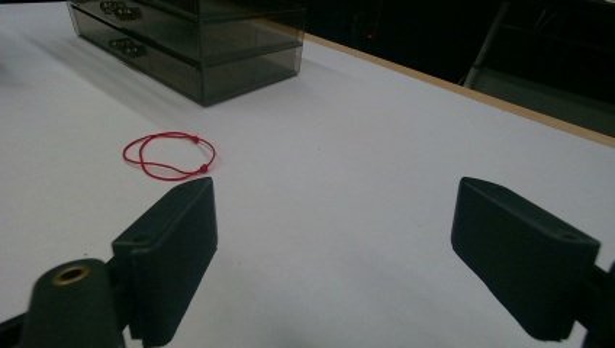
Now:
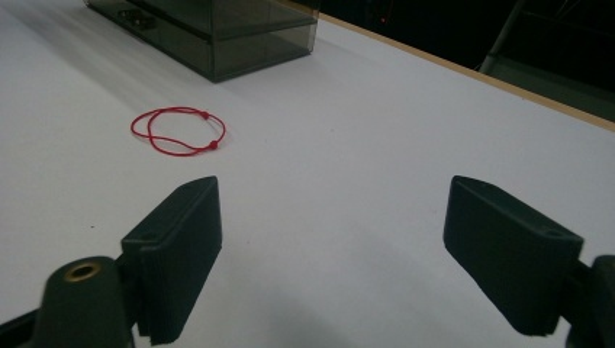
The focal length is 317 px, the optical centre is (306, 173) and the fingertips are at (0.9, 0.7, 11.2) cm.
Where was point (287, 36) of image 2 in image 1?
[274, 59]
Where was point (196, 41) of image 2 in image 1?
[185, 67]
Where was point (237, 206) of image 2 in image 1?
[227, 228]
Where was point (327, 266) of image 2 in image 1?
[319, 283]
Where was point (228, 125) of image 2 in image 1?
[218, 148]
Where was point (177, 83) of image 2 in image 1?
[168, 108]
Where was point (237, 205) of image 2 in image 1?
[227, 226]
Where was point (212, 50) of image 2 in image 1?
[201, 75]
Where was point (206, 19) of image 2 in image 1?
[195, 46]
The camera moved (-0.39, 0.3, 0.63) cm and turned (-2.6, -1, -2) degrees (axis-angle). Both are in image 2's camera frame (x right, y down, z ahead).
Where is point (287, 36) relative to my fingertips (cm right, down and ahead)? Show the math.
In image 1: (274, 59)
Lens distortion: small
With the camera's turn undone = (274, 59) rotated by (2.6, 1, 2) degrees = (283, 42)
Shift in y = 42 - 36 = 6 px, too small to triangulate
Depth by eye ≈ 30.5 cm
Right of the camera = (x - centre x) × depth / focal length = (287 - 306) × 30.5 / 317 = -1.8 cm
Down from the camera = (y - centre y) × depth / focal length = (36 - 173) × 30.5 / 317 = -13.2 cm
From the fingertips = (right, down, depth) - fingertips = (-1.8, -13.2, 30.5) - (0.9, 0.7, 11.2) = (-2.7, -13.9, 19.3) cm
If I closed now, would that point be between the fingertips? no
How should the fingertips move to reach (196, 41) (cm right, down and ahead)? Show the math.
In image 1: (185, 67)
Lens distortion: small
With the camera's turn undone = (185, 67) rotated by (2.6, 1, 2) degrees = (193, 47)
Shift in y = 47 - 41 = 6 px, too small to triangulate
Depth by eye ≈ 25.6 cm
Right of the camera ≈ -9.0 cm
Down from the camera ≈ -10.8 cm
From the fingertips = (right, down, depth) - fingertips = (-9.0, -10.8, 25.6) - (0.9, 0.7, 11.2) = (-9.9, -11.5, 14.4) cm
If I closed now, would that point be between the fingertips? no
